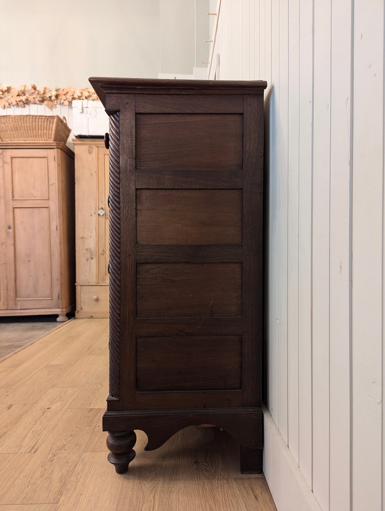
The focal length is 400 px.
Operator: 0.19 metres of clearance, enough for the turned bun foot at <121, 449>?
Robot: Yep
Operator: Judging by the image, how wide do you think the white storage box is in m? A rough figure will do. Reply in plain English.
Robot: The real width of the white storage box is roughly 0.4 metres.
Operator: Estimate the distance from the camera to the turned bun foot at <121, 449>. I need it in m. A rough figure will do. Reply in plain English.
Robot: Seen from the camera, the turned bun foot at <121, 449> lies at a depth of 1.3 metres.
